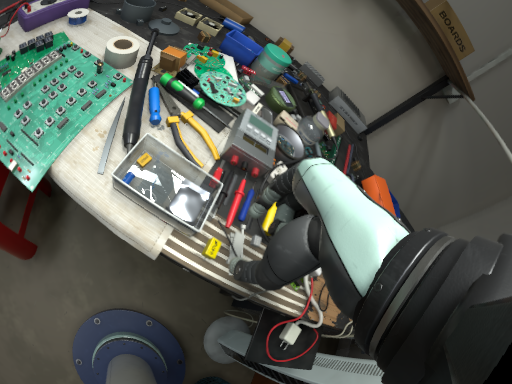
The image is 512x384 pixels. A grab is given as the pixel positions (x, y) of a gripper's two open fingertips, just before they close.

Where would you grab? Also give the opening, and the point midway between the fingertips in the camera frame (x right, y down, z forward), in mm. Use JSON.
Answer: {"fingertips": [[244, 237], [263, 246]], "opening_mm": 34, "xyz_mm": [-3, 71, 293]}

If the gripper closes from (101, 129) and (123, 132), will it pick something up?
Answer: Yes

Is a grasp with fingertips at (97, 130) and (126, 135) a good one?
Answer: Yes

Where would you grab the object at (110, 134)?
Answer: [[103, 129], [122, 133]]

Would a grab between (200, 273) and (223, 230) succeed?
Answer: Yes

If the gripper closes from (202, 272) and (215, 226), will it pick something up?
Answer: Yes

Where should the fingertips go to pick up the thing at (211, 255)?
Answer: [[201, 265], [216, 233]]

